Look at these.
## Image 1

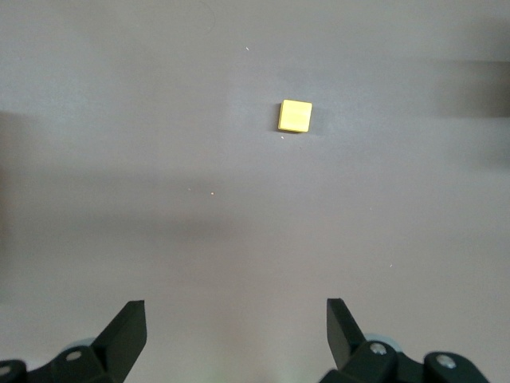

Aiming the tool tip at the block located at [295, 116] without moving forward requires eight centimetres to the right and fifteen centimetres up.
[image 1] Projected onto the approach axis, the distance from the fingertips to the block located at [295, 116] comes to thirty-nine centimetres.
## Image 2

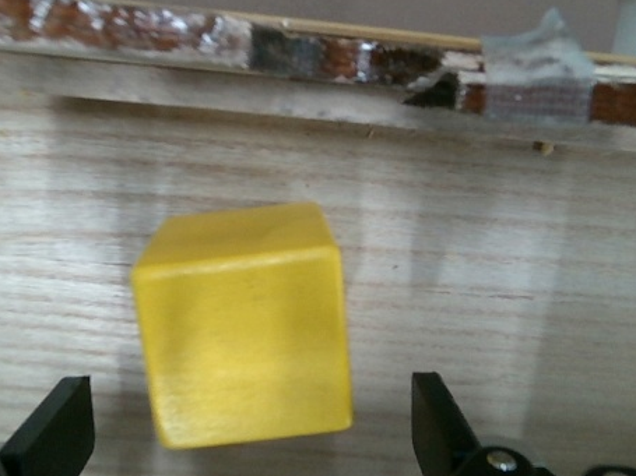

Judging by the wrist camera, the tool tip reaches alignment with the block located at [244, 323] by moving up.
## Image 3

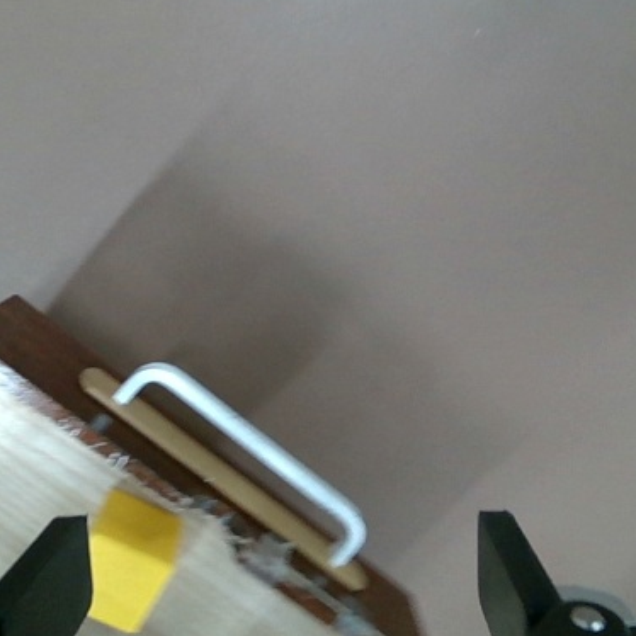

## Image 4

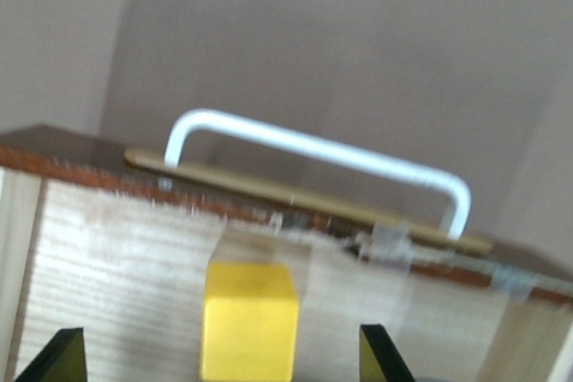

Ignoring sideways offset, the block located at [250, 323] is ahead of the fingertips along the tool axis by seven centimetres.
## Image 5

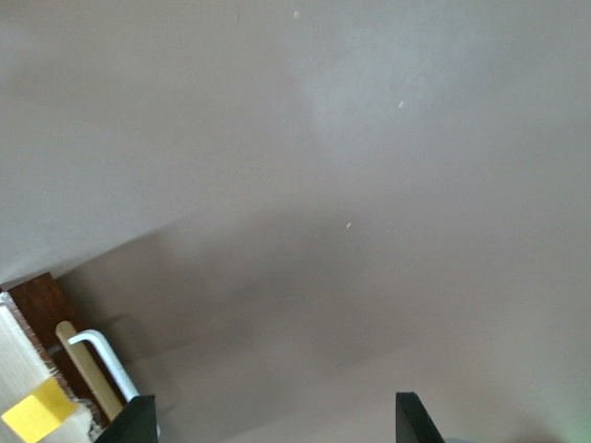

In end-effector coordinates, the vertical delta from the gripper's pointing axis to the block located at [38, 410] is fifteen centimetres down.
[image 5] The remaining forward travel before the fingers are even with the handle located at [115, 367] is thirty centimetres.
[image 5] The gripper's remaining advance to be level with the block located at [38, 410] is twenty-eight centimetres.
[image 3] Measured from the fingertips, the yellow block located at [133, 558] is twenty-three centimetres away.
